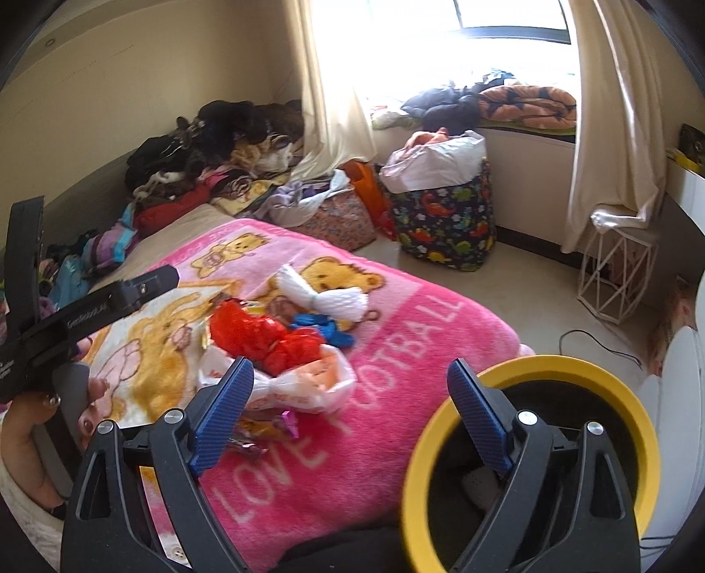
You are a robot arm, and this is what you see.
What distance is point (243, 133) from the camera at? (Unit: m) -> 1.408
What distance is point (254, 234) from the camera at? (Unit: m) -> 0.733
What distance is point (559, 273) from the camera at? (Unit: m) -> 1.060
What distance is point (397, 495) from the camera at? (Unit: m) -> 0.203
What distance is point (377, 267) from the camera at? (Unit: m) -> 0.472
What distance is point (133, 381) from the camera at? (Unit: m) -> 0.308
